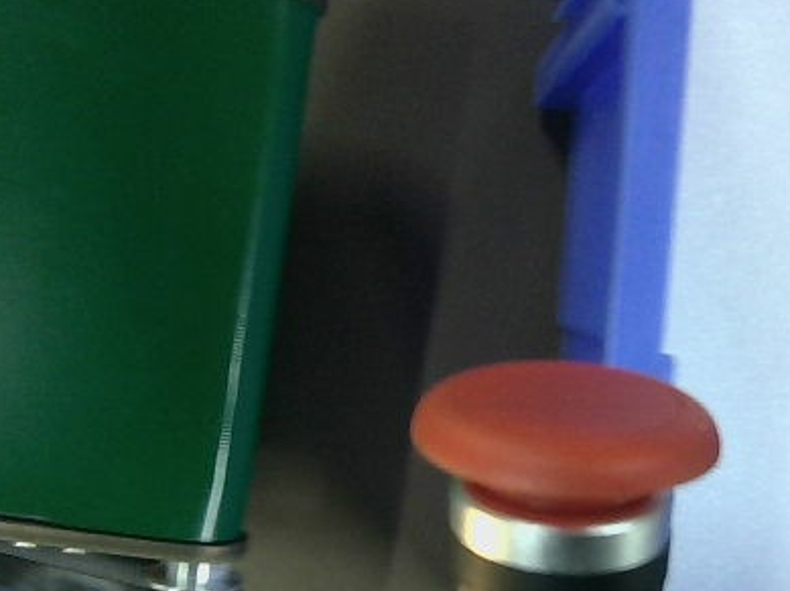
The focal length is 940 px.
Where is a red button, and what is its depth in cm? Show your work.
Location: (553, 441)
Endpoints: (415, 441), (717, 441)
Span in the image = 717 - 415 = 302 px
Physical span ≈ 4.1 cm
Distance from the camera = focal length * physical span / span in the image = 940 * 4.1 / 302 = 12.8 cm
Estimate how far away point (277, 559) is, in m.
0.336
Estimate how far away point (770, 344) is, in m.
0.309
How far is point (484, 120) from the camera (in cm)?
32.1
